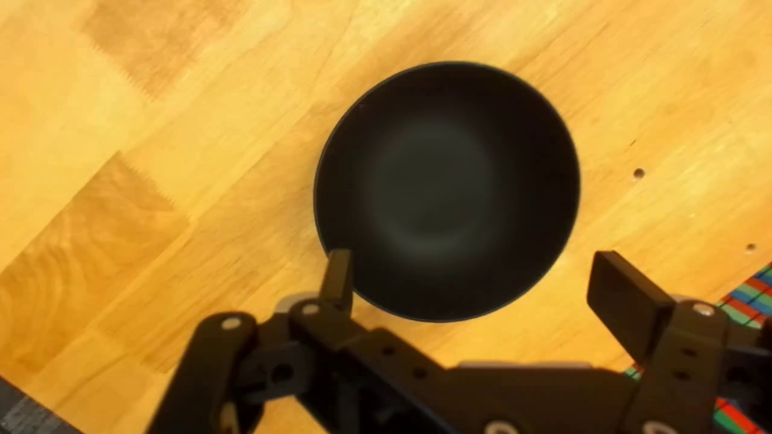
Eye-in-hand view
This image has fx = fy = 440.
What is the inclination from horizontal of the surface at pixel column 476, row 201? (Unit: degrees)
8
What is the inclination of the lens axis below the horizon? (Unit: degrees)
74
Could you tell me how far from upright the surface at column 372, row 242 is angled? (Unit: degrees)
44
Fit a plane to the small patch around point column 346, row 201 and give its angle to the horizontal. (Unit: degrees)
51
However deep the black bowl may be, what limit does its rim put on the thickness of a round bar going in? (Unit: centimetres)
17.9
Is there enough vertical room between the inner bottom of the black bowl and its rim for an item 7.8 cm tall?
No
